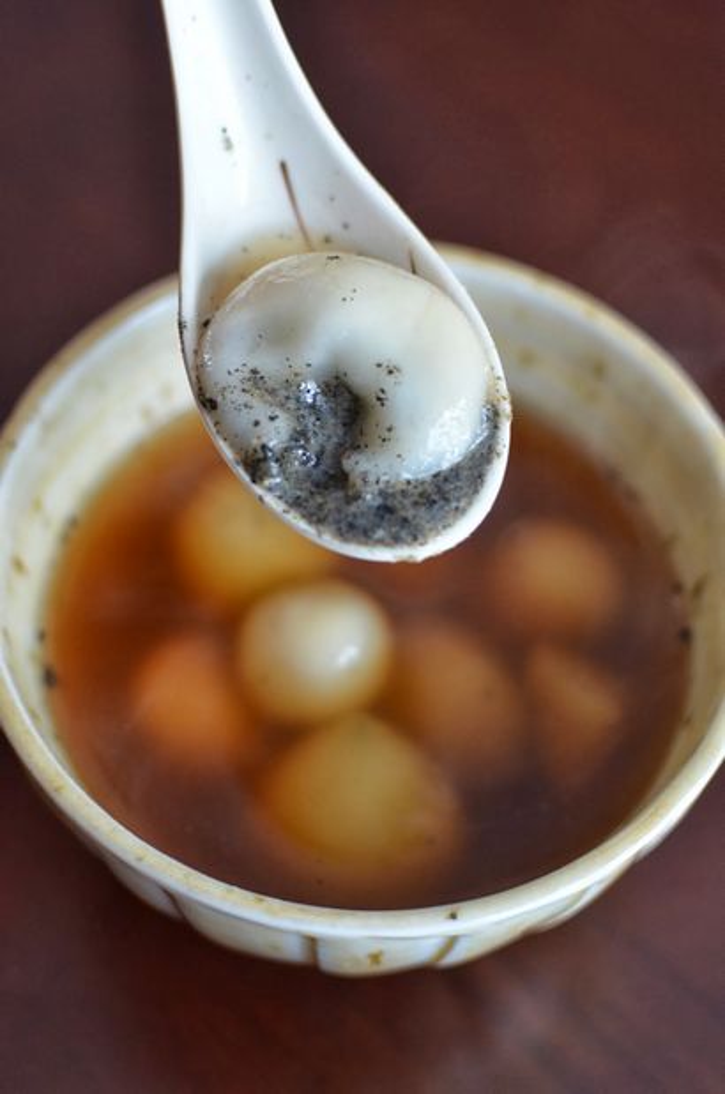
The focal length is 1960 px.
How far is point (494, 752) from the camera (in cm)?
30.5
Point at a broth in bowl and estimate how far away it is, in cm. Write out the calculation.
Position in the image: (363, 677)
Edges: (50, 667), (681, 693)
Span in pixels = √((681 − 50)² + (693 − 667)²) = 632 px
Real span ≈ 10.0 cm
Distance = focal length × real span / span in pixels = 1960 × 10.0 / 632 = 31.0 cm
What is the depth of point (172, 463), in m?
0.339
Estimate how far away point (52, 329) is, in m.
0.362
